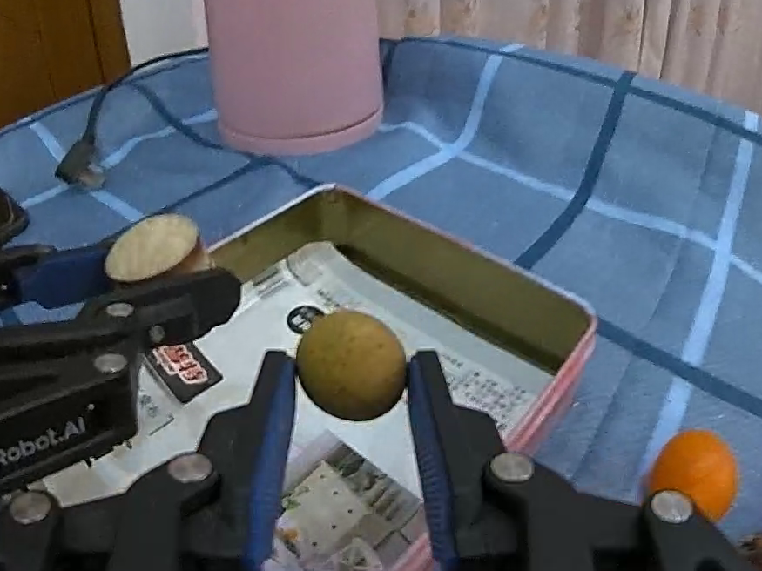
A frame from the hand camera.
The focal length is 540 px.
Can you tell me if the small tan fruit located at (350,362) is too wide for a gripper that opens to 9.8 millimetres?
yes
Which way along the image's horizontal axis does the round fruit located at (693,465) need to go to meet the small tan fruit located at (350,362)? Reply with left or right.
left
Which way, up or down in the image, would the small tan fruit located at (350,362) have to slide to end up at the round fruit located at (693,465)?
down
